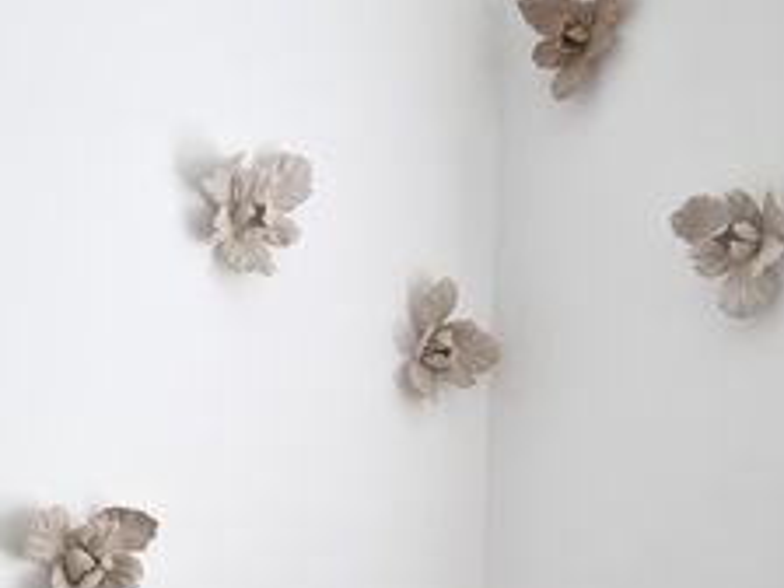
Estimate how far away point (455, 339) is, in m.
1.283
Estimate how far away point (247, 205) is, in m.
1.090
